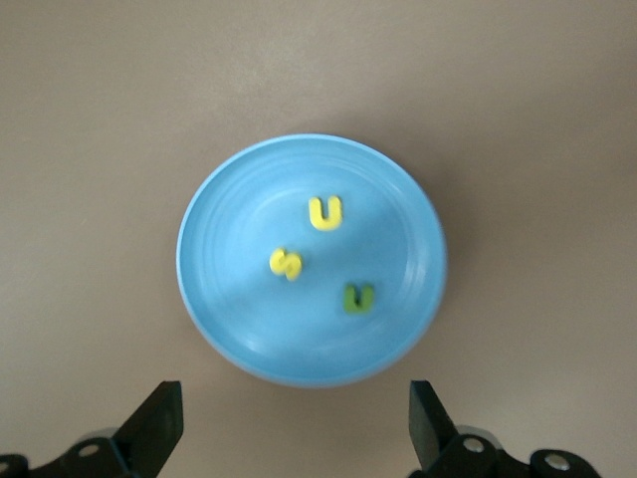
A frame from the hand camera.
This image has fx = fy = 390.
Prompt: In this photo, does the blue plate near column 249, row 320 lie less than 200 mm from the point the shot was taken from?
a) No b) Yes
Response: a

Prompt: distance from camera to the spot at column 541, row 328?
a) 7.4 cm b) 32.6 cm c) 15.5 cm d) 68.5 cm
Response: b

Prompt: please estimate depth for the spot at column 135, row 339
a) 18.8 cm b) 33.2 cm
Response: b

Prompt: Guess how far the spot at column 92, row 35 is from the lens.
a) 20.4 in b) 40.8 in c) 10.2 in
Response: c

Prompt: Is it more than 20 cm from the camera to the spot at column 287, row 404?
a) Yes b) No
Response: a

